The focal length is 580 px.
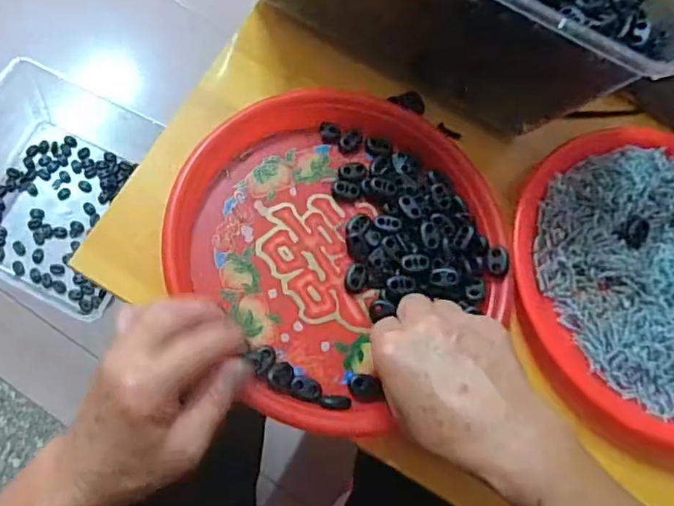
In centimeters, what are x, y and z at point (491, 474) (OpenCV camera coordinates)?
(7.0, 10.5, 30.9)

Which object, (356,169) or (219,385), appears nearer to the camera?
(219,385)

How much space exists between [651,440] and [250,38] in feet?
1.333

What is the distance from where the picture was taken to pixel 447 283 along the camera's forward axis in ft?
1.393

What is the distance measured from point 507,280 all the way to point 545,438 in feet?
0.451

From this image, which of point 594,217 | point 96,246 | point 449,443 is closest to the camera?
point 449,443

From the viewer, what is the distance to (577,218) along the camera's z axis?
1.570 feet

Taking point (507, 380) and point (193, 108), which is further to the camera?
point (193, 108)

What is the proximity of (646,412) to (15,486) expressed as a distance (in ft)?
1.344

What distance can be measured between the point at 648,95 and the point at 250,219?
0.367 meters

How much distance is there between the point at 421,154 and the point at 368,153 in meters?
0.039

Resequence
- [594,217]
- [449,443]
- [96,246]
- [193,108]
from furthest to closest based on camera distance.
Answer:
1. [594,217]
2. [193,108]
3. [96,246]
4. [449,443]

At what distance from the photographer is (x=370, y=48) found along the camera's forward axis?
18.53 inches

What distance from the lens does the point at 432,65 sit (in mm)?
473

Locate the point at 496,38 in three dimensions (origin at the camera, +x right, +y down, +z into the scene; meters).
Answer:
(0.117, -0.166, 0.460)

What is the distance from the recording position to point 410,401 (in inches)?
12.93

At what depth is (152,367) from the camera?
0.295 meters

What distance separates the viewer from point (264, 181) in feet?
1.406

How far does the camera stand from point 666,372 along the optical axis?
1.526 ft

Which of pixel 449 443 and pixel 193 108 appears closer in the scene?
pixel 449 443

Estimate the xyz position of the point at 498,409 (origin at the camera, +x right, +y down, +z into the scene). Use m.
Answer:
(0.077, 0.077, 0.319)

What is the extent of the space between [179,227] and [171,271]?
32mm

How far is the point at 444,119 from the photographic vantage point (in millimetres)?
483
